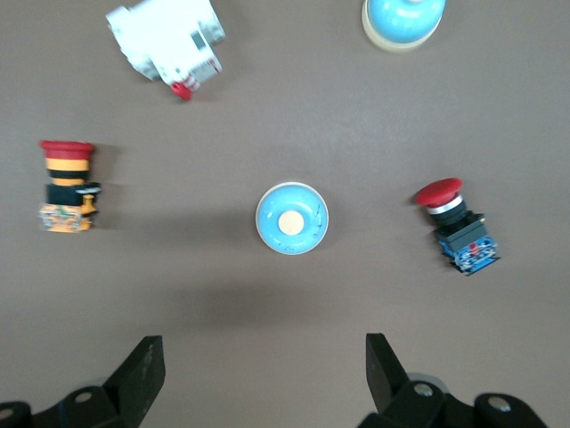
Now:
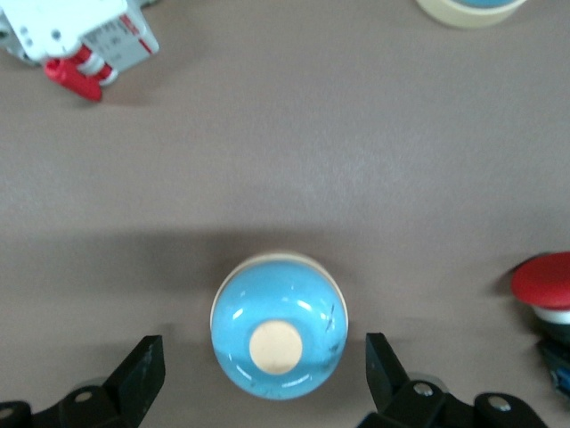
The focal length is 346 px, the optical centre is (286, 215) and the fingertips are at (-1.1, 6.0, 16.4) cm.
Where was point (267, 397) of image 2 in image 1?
[286, 250]
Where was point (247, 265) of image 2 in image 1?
[274, 189]
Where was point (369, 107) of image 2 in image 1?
[340, 99]
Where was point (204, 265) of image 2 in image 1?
[250, 191]
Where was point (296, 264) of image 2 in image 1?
[300, 186]
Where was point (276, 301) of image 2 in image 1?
[290, 202]
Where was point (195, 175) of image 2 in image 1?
[244, 140]
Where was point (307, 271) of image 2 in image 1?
[306, 190]
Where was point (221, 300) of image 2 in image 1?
[261, 207]
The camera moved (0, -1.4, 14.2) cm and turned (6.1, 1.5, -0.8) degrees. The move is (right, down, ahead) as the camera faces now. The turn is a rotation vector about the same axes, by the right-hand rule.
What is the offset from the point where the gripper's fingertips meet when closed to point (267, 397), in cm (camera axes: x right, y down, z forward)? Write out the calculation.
Match in image 1: (286, 250)
Lens distortion: small
Corrected for the turn = (286, 250) rotated by (-6.1, -1.5, 0.8) degrees = (276, 288)
Parallax in y = 288 - 397 = -109 px
Pixels from centre = 288 - 215 = 73 px
Depth = (focal length * move down - pixels from centre * move ahead) / parallax = (346 * (-1.4) - 73 * 14.2) / (-109) = (-484.4 - 1036.6) / (-109) = -1521 / (-109) = 14.0 cm
Right of the camera = (x - centre x) * depth / focal length = (267 - 286) * 14.0 / 346 = -0.8 cm
Down from the camera = (y - centre y) * depth / focal length = (397 - 215) * 14.0 / 346 = 7.4 cm
From the fingertips = (right, down, depth) - fingertips = (-0.8, 7.4, 14.0) - (-1.1, 6.0, 16.4) = (0.3, 1.4, -2.4) cm
Is that point where the fingertips would close? maybe
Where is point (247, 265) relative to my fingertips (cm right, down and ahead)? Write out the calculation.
Match in image 1: (274, 189)
Lens distortion: small
Corrected for the turn = (274, 189) rotated by (-6.1, -1.5, 0.8) degrees = (265, 226)
Parallax in y = 226 - 265 = -39 px
Pixels from centre = 226 - 215 = 11 px
Depth = (focal length * move down - pixels from centre * move ahead) / parallax = (346 * (-1.4) - 11 * 14.2) / (-39) = (-484.4 - 156.2) / (-39) = -640.6 / (-39) = 16.4 cm
Right of the camera = (x - centre x) * depth / focal length = (247 - 286) * 16.4 / 346 = -1.8 cm
Down from the camera = (y - centre y) * depth / focal length = (265 - 215) * 16.4 / 346 = 2.4 cm
From the fingertips = (right, down, depth) - fingertips = (-1.8, 2.4, 16.4) - (-1.1, 6.0, 16.4) = (-0.7, -3.6, 0.0) cm
Is that point where the fingertips would close? no
